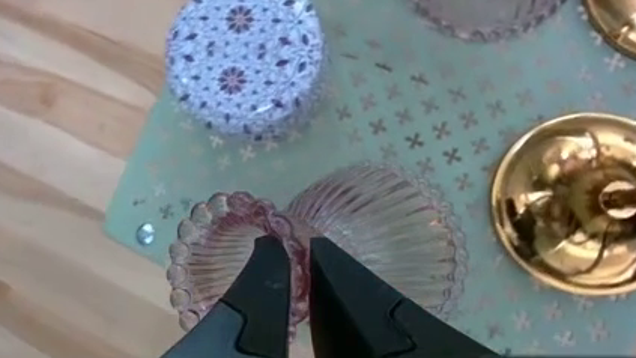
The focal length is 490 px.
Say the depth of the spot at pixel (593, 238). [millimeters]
184 mm.

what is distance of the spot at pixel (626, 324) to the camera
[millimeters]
190 mm.

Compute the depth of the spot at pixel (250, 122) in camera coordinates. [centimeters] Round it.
18 cm.

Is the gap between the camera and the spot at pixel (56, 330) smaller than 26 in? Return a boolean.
True

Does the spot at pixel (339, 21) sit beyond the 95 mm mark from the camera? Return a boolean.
True

